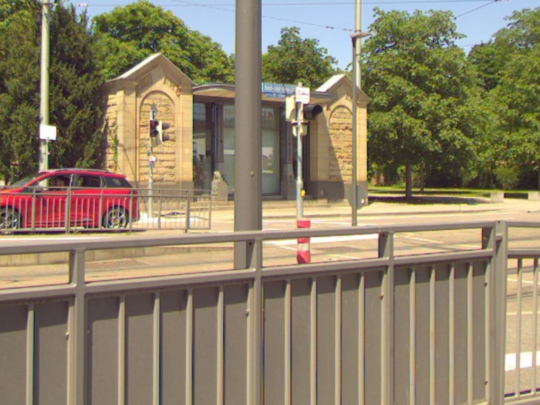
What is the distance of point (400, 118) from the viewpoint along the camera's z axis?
105ft

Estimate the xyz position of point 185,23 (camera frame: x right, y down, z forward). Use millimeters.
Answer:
(-5569, -11378, 44875)

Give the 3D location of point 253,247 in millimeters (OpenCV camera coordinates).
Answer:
(-350, 804, 13020)

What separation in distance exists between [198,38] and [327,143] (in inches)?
775

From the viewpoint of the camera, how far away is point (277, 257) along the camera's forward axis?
1153cm

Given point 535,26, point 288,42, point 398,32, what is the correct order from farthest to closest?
point 535,26
point 288,42
point 398,32

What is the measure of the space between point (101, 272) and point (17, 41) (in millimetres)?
16081

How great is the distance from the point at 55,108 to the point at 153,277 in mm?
15006

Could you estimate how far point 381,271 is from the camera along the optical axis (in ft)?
33.7

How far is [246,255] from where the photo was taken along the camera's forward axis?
12.0m

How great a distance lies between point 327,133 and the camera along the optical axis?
29713mm

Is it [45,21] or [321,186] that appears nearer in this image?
[45,21]

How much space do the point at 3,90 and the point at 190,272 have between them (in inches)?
607

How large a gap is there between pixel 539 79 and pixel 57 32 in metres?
29.8

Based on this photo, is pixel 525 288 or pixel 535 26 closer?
pixel 525 288

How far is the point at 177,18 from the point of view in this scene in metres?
44.7

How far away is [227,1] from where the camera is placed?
103 inches

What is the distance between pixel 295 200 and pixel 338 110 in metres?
4.54

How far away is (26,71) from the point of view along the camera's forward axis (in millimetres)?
22143

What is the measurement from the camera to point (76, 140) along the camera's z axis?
23.2 m

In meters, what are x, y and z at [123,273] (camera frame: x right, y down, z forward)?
(-2.06, 0.95, 9.53)

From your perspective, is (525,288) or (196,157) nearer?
(525,288)

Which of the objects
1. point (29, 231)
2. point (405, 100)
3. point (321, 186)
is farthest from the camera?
point (405, 100)
